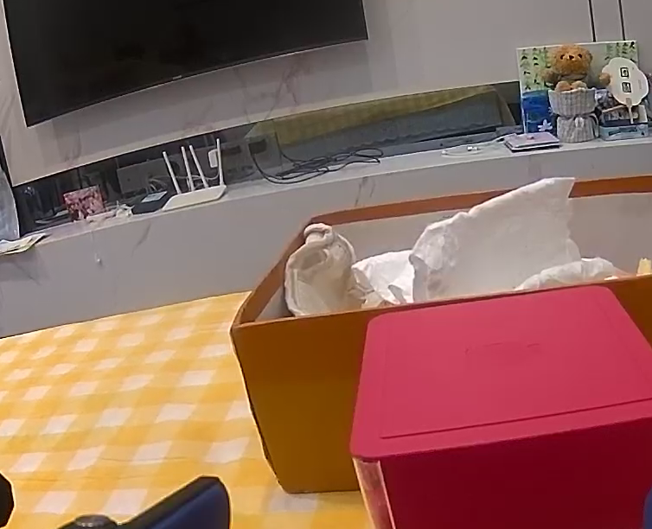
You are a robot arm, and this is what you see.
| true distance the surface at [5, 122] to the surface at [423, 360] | 2.3m |
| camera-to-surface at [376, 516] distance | 0.2m |
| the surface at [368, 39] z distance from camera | 1.9m |
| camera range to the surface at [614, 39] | 1.8m |
